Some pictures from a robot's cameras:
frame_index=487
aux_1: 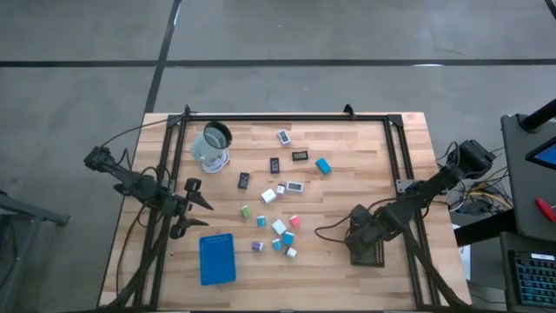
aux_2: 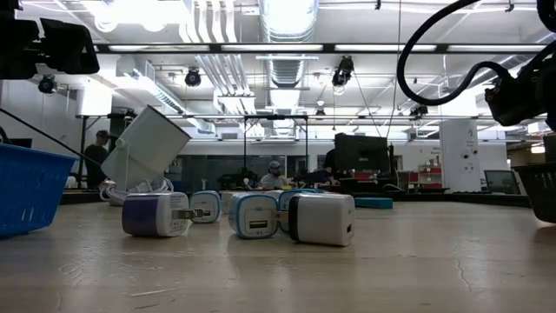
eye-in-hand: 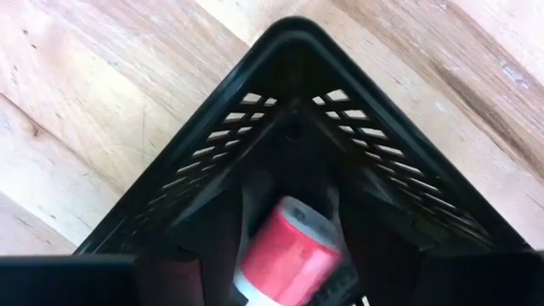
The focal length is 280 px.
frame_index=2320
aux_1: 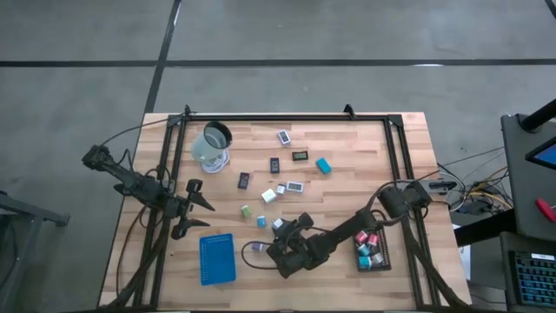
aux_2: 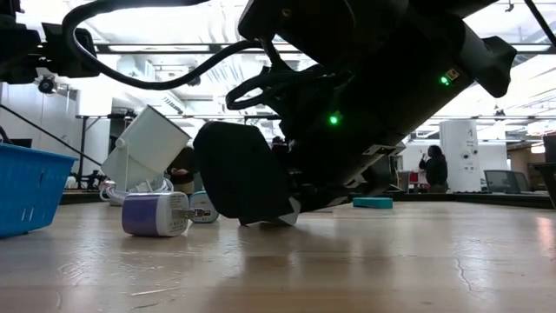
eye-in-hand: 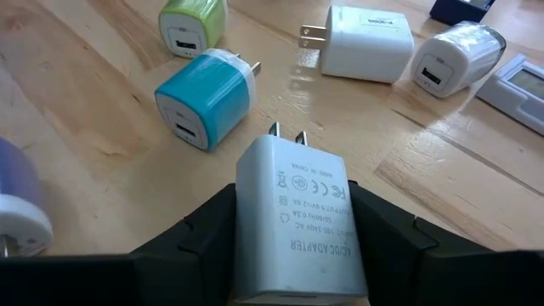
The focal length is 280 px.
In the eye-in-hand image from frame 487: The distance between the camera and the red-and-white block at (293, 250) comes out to 0.097 m.
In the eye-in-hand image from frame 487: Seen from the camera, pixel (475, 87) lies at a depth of 0.107 m.
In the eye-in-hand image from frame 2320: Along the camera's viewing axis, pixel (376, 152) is 0.132 m out.
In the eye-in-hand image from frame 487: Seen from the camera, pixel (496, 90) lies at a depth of 0.107 m.
